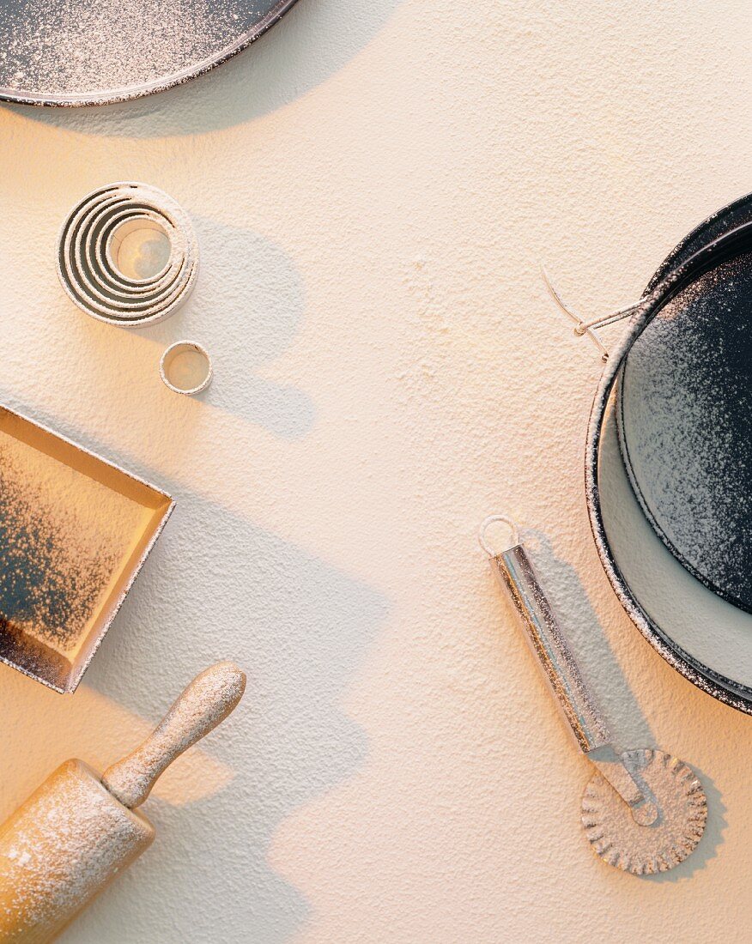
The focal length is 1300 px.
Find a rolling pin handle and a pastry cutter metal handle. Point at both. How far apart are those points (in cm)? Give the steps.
Rolling pin handle: at (176, 732), depth ≈ 59.8 cm
Pastry cutter metal handle: at (563, 668), depth ≈ 62.7 cm
Gap across the image ≈ 18.5 cm
Depth gap = 62.7 − 59.8 = 2.9 cm
Total distance = √(gap across the image² + depth gap²) = √(18.5² + 2.9²) = 18.7 cm
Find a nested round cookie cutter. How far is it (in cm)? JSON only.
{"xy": [128, 254], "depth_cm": 63.5}
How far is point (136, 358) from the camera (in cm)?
64.3
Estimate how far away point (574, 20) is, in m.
0.665
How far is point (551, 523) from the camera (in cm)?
64.9
